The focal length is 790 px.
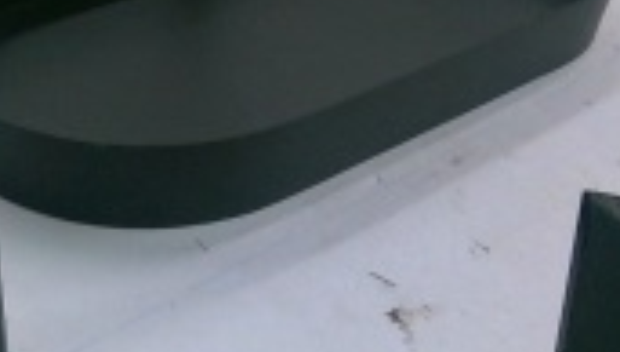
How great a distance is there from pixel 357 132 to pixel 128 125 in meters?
0.076

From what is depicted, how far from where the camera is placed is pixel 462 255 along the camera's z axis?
23.5 centimetres

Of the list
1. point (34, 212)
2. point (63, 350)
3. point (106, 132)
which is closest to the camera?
point (63, 350)

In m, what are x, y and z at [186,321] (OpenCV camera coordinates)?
(-0.033, 0.038, 0.202)

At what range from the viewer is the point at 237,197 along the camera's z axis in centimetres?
23.1

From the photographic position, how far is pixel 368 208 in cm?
24.6

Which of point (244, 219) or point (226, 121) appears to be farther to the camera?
point (226, 121)

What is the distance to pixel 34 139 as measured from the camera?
208 mm

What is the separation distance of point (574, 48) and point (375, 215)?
134 millimetres

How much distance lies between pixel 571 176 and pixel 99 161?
0.510ft

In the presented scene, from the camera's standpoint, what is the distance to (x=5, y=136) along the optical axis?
21.1 cm

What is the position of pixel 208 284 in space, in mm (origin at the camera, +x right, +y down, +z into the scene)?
(-28, 30, 213)

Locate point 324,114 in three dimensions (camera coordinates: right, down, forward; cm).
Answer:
(0.3, -1.8, 23.5)

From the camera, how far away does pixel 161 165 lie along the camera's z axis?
212mm

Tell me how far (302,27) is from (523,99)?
0.300 ft

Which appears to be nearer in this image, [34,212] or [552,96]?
[34,212]

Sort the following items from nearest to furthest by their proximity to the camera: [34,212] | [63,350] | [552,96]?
1. [63,350]
2. [34,212]
3. [552,96]

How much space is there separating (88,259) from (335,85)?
123 millimetres

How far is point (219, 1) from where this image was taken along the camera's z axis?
13.28 inches

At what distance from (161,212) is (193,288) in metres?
0.026

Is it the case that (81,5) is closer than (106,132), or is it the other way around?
(106,132)

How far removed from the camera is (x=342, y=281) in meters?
0.220

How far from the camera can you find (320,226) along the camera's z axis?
0.778ft
